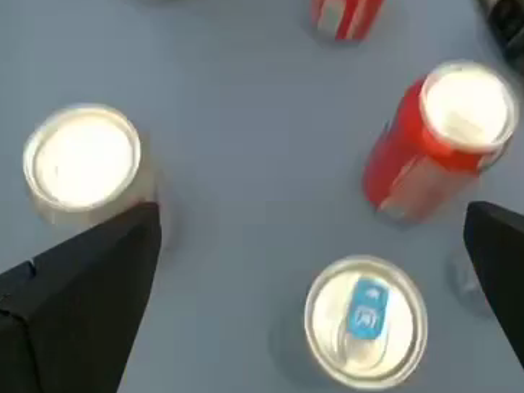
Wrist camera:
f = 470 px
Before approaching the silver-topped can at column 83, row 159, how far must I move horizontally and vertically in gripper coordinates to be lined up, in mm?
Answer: Left by 99 mm, down by 28 mm
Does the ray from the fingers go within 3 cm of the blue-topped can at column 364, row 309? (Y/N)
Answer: N
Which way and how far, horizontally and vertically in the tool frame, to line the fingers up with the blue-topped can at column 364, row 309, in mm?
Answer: Right by 27 mm, down by 68 mm
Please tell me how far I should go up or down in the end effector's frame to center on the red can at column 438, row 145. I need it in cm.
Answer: Down by 3.2 cm
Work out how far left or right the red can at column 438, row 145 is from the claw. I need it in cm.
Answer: Right by 8.0 cm
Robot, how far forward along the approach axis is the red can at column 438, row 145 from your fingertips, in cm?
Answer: Around 13.8 cm
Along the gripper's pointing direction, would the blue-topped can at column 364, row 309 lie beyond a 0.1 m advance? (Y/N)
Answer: N
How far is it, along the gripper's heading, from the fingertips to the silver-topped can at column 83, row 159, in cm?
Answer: Around 10.7 cm
